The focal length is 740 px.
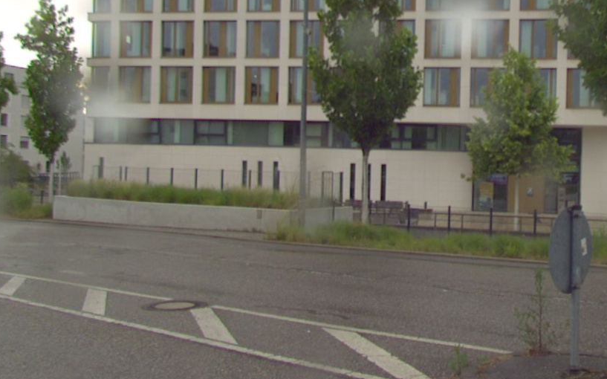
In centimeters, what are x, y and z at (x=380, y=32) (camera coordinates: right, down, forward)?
(197, -385, 1850)

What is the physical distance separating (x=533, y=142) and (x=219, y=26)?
107ft

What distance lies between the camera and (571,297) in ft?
30.4

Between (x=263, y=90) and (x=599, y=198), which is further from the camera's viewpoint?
(x=263, y=90)

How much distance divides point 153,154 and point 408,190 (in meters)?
18.9

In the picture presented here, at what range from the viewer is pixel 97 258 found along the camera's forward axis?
49.4 ft

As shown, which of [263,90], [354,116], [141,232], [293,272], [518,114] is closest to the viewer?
[293,272]

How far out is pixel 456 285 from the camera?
10.5 m

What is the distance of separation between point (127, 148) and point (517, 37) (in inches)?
1153

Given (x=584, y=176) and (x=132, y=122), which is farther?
(x=132, y=122)

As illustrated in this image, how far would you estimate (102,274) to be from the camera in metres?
12.6

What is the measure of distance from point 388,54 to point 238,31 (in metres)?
38.1

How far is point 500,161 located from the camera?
27026 mm

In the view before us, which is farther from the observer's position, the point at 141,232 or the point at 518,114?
the point at 518,114

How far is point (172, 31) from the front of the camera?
55800mm

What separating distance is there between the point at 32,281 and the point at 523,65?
70.8ft

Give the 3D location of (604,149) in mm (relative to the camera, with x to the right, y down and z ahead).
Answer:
(20880, -2648, 49389)

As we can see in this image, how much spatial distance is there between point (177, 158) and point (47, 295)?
1808 inches

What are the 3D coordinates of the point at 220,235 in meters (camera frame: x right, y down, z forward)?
(-2.14, 1.17, 19.93)

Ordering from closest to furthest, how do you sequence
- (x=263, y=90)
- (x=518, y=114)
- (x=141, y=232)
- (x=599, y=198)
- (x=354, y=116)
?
1. (x=354, y=116)
2. (x=141, y=232)
3. (x=518, y=114)
4. (x=599, y=198)
5. (x=263, y=90)

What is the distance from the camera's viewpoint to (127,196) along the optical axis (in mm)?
23409

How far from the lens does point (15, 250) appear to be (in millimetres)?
16970

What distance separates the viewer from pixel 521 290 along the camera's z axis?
387 inches
